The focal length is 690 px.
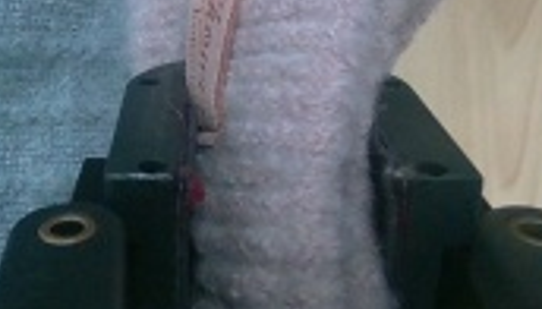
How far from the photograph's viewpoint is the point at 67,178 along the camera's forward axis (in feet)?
0.348

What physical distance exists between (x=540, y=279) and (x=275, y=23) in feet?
0.149

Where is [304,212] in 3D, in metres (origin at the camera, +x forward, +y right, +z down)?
(0.083, 0.004, 0.007)

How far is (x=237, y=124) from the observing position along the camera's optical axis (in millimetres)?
91

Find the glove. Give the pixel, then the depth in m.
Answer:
(304, 137), 0.086 m

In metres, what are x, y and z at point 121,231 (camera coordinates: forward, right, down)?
(0.069, -0.015, 0.008)

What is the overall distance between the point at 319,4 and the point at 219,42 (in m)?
0.015

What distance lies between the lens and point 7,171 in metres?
0.105

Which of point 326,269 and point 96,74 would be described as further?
point 96,74

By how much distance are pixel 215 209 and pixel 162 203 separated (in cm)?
1.8

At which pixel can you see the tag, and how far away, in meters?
(225, 23), 0.094 meters

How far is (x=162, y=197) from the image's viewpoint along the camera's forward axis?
72 millimetres

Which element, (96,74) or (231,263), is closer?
(231,263)

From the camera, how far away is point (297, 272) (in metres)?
0.083

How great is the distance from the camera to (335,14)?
0.089 metres

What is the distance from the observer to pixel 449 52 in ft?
0.976

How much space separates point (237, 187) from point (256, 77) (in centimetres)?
1.5

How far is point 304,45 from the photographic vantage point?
0.089m

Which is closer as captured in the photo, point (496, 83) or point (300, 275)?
point (300, 275)
